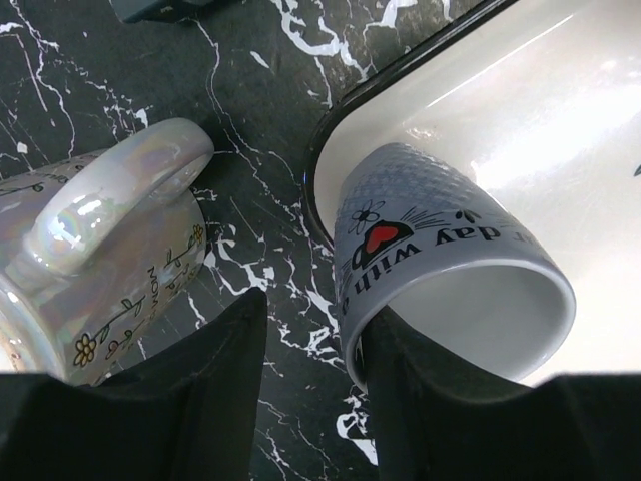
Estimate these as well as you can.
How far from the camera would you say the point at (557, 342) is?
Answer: approx. 0.131 m
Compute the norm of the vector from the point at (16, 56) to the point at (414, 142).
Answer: approx. 0.199 m
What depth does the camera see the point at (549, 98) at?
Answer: approx. 0.179 m
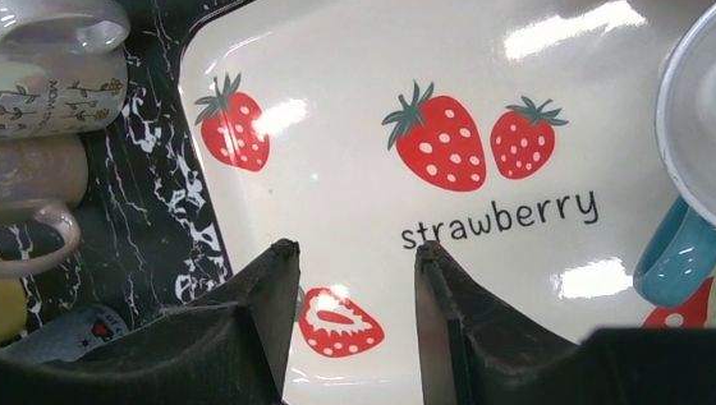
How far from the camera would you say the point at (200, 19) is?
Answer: approx. 0.358 m
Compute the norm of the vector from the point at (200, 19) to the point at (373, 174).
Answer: approx. 0.156 m
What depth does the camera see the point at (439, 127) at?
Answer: approx. 0.295 m
